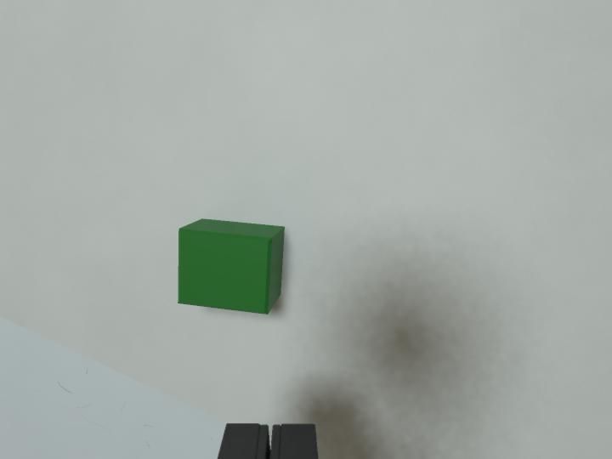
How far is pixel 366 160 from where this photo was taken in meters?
0.16

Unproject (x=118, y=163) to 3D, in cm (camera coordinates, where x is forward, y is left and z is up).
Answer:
(17.8, 7.4, 2.6)

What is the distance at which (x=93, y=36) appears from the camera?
17.0 cm

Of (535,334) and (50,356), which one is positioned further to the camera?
(50,356)

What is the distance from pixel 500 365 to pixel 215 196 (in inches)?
4.96

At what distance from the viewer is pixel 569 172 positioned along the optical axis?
0.505ft

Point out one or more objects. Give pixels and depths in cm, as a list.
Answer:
- block (230,265): 15.4 cm

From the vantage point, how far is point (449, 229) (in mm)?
164

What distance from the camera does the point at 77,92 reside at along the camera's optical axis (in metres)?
0.17

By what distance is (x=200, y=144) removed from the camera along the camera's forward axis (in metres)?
0.17

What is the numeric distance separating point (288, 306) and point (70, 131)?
0.11 m

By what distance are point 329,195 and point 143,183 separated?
74 millimetres

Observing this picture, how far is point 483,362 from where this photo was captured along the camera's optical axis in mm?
171

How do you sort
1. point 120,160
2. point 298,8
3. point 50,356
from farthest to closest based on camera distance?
point 50,356 > point 120,160 > point 298,8

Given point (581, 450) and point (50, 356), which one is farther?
point (50, 356)

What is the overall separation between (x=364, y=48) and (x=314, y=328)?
10.6 centimetres

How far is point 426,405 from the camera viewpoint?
0.18 metres

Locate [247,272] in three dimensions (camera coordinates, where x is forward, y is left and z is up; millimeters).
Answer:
(153, 20, -15)
